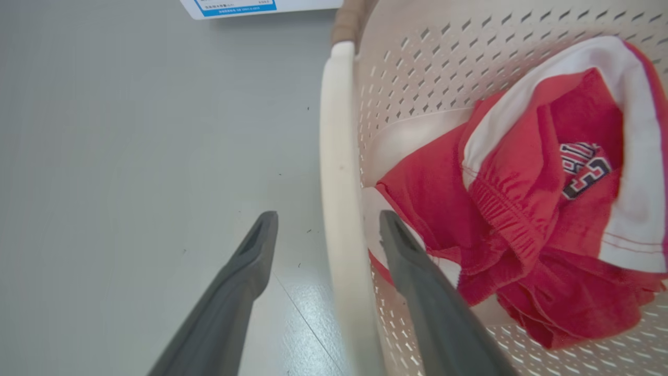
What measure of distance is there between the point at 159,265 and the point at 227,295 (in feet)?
0.776

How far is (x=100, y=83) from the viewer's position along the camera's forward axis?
28.4 cm

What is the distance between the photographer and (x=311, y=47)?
0.880 ft

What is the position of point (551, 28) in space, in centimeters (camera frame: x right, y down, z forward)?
(14.2, -9.8, 15.7)

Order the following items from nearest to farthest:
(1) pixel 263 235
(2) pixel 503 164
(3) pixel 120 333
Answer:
(1) pixel 263 235, (2) pixel 503 164, (3) pixel 120 333

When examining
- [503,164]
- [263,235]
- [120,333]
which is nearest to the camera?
[263,235]

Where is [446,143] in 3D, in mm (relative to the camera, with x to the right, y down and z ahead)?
(92, -29, 205)

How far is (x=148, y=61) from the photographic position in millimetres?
282

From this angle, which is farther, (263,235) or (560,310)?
(560,310)

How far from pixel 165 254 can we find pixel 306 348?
16.3 cm

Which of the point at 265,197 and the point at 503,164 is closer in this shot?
the point at 503,164

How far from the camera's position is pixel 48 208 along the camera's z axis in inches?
10.69

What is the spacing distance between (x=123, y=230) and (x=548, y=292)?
37.4 cm

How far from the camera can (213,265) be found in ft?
0.798

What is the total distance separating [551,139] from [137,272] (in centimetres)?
36.1

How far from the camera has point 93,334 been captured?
0.788 ft

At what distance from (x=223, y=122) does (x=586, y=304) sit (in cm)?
33.1

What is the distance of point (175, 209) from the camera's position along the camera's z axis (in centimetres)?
25.7

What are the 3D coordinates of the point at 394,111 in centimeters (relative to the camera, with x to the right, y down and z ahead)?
(5.1, -5.6, 21.1)

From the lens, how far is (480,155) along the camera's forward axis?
171 mm

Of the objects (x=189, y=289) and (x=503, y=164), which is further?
(x=189, y=289)

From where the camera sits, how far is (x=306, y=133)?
0.260 metres

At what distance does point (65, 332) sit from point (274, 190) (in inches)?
10.31
